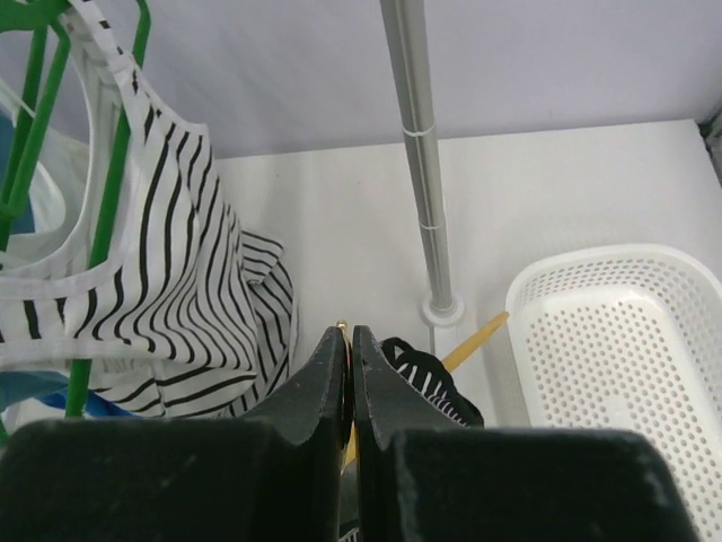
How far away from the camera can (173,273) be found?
34.6 cm

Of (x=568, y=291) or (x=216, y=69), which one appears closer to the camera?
(x=568, y=291)

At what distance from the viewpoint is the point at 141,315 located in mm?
310

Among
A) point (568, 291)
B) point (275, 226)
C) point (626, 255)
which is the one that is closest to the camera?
point (626, 255)

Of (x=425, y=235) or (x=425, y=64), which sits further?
(x=425, y=235)

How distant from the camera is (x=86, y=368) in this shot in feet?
0.851

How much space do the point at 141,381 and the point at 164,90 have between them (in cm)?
50.8

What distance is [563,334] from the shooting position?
571mm

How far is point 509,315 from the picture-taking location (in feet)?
1.663

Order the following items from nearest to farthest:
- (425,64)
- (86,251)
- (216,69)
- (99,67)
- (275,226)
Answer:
1. (425,64)
2. (86,251)
3. (99,67)
4. (216,69)
5. (275,226)

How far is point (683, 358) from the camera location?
537 millimetres

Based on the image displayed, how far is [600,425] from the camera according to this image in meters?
0.523

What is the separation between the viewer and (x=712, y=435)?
50.2 centimetres

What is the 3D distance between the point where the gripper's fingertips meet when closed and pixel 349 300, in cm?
48.9

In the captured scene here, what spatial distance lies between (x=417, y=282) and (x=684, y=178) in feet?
1.392

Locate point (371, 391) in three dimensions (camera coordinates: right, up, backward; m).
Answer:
(0.002, -0.024, -0.090)

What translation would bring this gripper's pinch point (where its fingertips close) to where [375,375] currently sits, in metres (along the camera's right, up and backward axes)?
(0.007, -0.002, 0.050)

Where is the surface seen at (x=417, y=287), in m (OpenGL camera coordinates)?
(0.081, -0.018, -0.631)

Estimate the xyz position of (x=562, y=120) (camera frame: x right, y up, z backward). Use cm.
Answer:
(32.2, 24.6, -70.0)

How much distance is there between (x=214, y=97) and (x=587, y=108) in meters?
0.574

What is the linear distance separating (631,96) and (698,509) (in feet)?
1.816

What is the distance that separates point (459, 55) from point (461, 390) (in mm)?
447

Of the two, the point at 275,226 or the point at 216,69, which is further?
the point at 275,226

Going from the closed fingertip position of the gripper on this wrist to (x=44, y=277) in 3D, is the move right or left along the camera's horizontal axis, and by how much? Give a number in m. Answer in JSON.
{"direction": "left", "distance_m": 0.173}

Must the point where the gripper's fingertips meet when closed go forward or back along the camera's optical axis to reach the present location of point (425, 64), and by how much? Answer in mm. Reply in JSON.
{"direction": "forward", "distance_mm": 85}

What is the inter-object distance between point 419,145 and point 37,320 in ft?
0.783

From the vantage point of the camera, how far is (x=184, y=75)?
24.92 inches
